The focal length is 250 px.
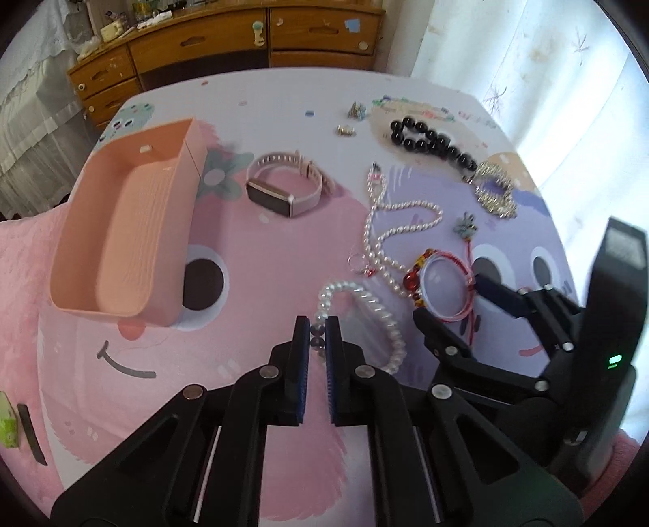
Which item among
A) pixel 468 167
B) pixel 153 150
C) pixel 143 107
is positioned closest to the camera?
pixel 153 150

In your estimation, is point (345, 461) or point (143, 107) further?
point (143, 107)

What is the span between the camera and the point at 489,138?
0.962ft

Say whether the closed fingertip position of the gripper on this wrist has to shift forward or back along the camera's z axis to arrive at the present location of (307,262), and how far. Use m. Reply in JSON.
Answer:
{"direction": "forward", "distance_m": 0.060}

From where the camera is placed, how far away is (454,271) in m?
0.196

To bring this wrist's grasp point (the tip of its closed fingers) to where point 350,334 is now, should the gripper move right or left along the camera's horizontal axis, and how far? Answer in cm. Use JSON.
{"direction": "right", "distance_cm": 2.3}

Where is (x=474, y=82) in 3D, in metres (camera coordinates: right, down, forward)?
(0.329, -0.360, 0.349)

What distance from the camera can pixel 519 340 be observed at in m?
0.172

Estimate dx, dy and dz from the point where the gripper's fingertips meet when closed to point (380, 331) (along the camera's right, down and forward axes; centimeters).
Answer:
(4.6, 2.2, 4.2)

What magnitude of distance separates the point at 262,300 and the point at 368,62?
864mm

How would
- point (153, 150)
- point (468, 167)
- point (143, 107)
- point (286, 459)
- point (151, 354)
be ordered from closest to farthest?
point (286, 459) → point (151, 354) → point (153, 150) → point (468, 167) → point (143, 107)

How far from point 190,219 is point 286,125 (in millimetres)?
152

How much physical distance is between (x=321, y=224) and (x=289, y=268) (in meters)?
0.046

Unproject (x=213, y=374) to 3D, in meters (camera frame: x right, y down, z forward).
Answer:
(-0.074, 0.086, 0.152)

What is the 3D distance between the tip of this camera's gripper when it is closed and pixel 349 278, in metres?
0.064

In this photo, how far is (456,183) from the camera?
0.239 m

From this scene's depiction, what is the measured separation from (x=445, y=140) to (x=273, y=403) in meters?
0.282

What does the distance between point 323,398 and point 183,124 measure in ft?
0.858

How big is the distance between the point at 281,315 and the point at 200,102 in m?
0.312

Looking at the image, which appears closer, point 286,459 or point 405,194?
point 286,459

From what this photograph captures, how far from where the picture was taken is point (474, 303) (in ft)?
0.607

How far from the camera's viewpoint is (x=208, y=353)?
0.515ft

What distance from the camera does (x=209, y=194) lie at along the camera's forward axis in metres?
0.211

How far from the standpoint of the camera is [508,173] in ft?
0.865

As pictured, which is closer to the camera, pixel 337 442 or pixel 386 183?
pixel 337 442

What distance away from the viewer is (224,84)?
0.297m

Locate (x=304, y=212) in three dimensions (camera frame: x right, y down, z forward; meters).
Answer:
(-0.011, -0.036, 0.209)
